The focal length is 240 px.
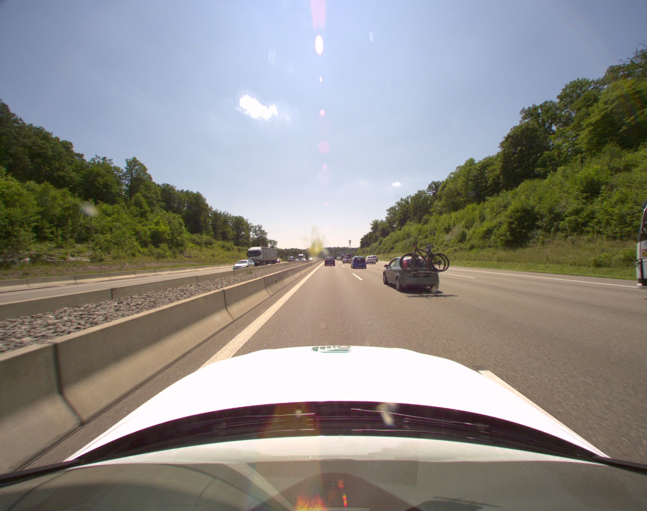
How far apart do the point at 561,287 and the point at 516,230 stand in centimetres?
2129

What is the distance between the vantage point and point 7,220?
26.3 m

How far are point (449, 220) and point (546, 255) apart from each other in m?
32.3

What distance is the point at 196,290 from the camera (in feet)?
23.0

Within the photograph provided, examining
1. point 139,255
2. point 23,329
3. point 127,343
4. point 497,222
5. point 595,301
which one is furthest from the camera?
point 139,255

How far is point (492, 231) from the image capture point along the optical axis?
33624 millimetres

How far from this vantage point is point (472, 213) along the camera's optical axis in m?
43.5

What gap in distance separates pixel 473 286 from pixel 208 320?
11047 millimetres

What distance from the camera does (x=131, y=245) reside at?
3951 centimetres

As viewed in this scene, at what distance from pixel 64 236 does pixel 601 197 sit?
192ft

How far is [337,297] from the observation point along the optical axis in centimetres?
877

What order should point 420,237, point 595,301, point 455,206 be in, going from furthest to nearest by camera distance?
1. point 455,206
2. point 420,237
3. point 595,301

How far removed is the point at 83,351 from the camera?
2447mm

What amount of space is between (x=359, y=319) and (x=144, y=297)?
5233 millimetres

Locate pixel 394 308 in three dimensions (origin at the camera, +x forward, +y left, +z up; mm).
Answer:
(6924, -1901, -1527)

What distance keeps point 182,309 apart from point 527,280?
1633 cm

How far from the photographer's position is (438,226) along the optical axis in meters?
56.2

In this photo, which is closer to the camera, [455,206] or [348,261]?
[348,261]

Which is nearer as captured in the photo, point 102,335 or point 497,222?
point 102,335

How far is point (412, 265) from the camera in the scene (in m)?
8.20

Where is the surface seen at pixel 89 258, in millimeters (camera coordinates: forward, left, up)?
(31618, 31163, -561)

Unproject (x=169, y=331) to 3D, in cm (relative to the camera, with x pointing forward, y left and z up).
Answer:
(370, 242, -116)

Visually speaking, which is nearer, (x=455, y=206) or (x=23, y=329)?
(x=23, y=329)
